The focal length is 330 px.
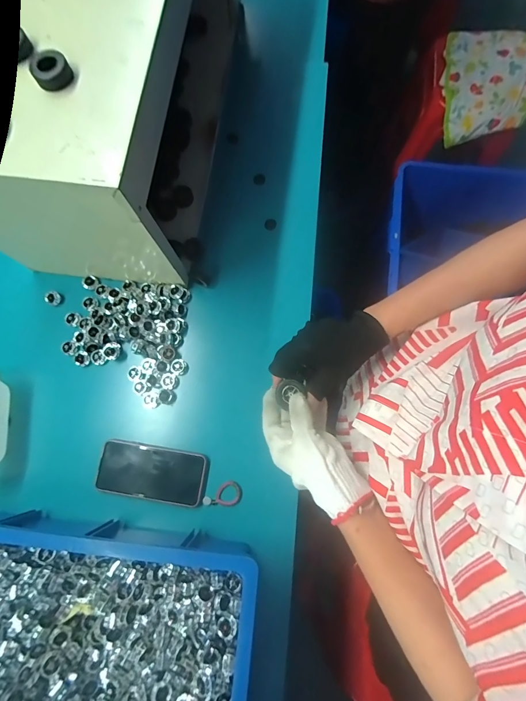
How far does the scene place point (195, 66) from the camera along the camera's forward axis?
67.3cm

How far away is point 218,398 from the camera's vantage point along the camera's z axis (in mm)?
594

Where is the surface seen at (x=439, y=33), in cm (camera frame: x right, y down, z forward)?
(57.5, -103.1, 108.6)

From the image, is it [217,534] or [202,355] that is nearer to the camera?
[217,534]

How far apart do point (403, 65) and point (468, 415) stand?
1.421 m

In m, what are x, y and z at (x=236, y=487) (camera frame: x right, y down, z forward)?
(-0.042, 0.215, 0.526)

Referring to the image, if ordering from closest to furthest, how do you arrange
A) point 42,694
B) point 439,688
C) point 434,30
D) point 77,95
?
point 439,688
point 77,95
point 42,694
point 434,30

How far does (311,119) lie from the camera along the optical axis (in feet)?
2.166

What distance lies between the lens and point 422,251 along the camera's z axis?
1.004m

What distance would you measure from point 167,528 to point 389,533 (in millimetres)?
357

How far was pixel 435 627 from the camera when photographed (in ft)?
0.919

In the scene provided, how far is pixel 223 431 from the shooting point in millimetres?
576

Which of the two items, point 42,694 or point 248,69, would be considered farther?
point 248,69

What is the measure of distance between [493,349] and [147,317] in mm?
499

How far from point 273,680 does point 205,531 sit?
0.226m

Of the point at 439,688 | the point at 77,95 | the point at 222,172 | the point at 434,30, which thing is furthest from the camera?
the point at 434,30

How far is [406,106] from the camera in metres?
1.264

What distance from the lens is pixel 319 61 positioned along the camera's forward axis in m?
0.695

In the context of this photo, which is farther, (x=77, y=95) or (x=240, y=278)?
(x=240, y=278)

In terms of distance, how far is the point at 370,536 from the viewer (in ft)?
1.062

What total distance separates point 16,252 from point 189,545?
0.574m

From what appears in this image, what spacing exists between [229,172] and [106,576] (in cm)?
68.6

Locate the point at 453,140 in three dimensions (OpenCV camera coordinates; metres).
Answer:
(0.588, -0.646, 1.031)
